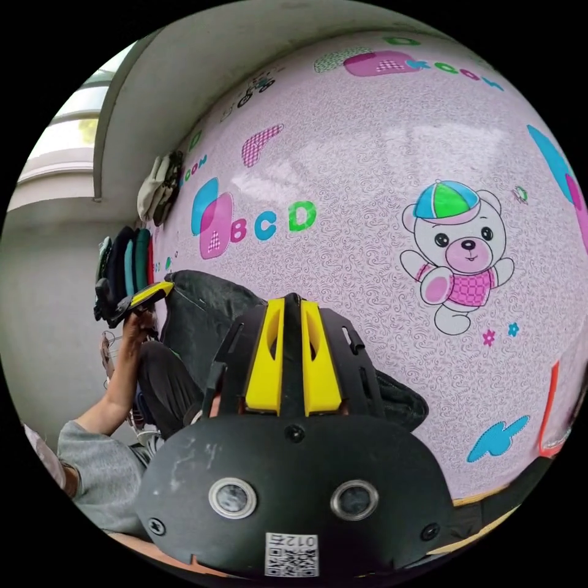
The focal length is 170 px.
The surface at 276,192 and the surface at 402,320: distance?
approx. 22.9 cm
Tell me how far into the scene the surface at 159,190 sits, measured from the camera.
approx. 40.2 cm
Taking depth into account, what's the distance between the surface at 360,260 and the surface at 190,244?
approx. 41.2 cm
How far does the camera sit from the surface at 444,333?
approx. 12.2 cm
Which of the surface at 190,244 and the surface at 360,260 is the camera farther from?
the surface at 190,244
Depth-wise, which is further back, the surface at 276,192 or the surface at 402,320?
the surface at 276,192
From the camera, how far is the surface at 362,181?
approx. 15.1 cm
